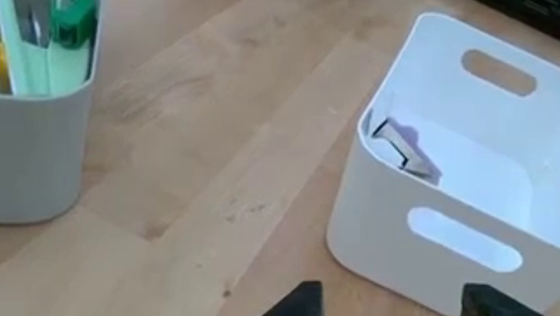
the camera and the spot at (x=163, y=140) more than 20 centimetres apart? yes
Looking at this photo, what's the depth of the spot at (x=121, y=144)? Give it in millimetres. 343 millimetres
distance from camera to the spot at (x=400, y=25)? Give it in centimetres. 56 centimetres
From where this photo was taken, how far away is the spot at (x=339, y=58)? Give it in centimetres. 49 centimetres
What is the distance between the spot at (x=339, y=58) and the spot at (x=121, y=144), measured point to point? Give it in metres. 0.22 metres
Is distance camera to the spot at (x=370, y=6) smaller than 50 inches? yes
